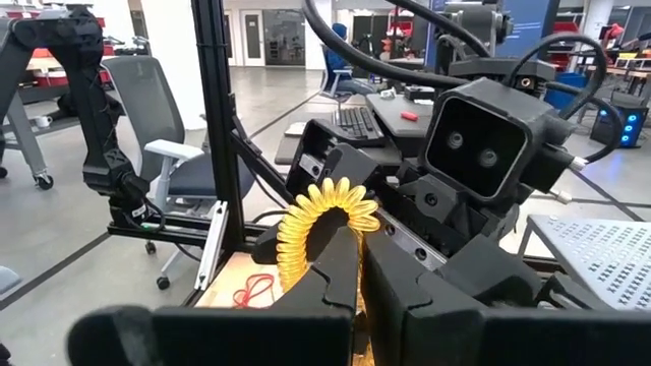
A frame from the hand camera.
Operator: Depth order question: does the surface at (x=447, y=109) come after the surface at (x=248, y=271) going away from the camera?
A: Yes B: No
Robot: B
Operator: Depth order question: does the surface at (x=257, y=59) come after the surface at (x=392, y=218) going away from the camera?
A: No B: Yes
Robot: B
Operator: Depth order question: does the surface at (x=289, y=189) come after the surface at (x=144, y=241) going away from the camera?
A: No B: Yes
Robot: A
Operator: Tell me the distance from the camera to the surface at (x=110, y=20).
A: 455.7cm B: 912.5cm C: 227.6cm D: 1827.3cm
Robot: A
